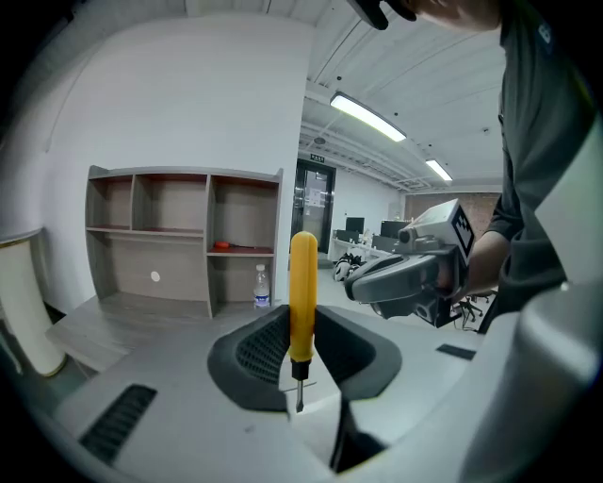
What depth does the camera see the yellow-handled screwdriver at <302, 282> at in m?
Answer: 0.10m
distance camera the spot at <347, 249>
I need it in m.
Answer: 3.71m
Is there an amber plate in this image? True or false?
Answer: false
